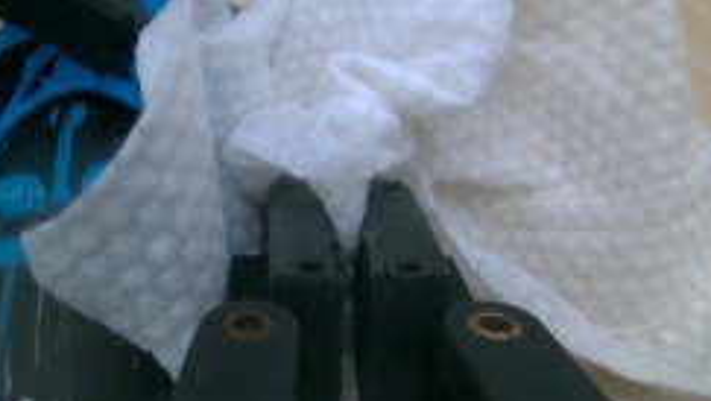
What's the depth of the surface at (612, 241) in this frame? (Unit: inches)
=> About 3.6 inches.
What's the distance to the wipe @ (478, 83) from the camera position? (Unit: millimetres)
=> About 84 millimetres.
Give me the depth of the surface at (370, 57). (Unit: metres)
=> About 0.086 metres.
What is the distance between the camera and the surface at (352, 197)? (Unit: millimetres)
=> About 82 millimetres.
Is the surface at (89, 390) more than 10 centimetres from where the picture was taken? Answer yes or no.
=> No.
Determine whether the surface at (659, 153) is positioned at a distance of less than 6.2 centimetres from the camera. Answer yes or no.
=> No.
